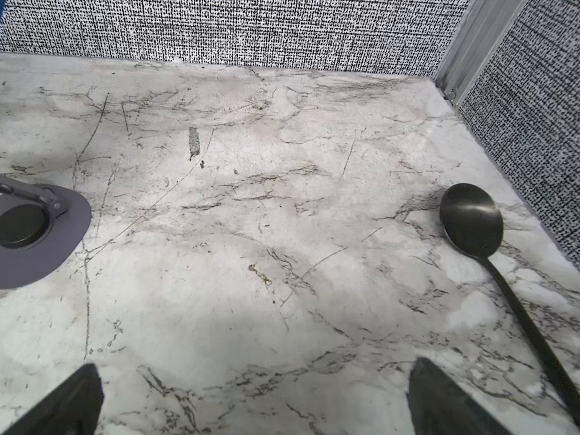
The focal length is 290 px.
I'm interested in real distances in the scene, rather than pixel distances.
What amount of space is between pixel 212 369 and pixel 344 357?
0.07 m

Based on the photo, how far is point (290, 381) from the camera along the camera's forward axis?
0.16 m

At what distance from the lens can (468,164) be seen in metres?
0.31

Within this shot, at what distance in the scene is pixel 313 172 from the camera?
265 millimetres

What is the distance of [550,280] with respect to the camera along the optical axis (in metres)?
0.24

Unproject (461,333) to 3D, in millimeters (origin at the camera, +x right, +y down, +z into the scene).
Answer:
(102, 66, 198)

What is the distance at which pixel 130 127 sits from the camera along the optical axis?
0.26 meters

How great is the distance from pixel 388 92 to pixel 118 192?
0.32 metres

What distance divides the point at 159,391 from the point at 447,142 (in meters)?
0.33

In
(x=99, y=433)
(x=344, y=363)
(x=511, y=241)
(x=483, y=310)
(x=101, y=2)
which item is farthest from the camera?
(x=101, y=2)

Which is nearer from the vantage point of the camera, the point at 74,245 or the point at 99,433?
the point at 99,433

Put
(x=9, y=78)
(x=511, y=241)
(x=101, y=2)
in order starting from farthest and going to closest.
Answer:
(x=101, y=2) → (x=9, y=78) → (x=511, y=241)

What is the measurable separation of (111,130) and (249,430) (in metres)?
0.26

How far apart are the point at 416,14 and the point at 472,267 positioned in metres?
0.32

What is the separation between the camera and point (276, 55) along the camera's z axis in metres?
0.41

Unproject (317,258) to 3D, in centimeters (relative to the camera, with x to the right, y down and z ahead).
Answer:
(1.7, 2.6, 21.2)

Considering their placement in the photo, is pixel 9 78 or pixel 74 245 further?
pixel 9 78

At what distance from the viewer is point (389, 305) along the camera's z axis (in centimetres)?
20.0

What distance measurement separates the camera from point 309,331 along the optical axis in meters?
0.18

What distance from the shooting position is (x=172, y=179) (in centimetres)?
23.2

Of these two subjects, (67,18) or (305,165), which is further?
(67,18)

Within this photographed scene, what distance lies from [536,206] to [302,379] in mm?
331

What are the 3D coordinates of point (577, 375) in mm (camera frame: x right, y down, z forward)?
(160, 84, 196)
